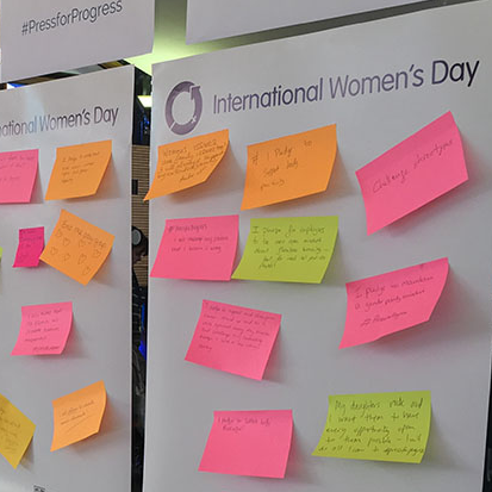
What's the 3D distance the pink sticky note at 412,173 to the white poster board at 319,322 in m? 0.18 metres
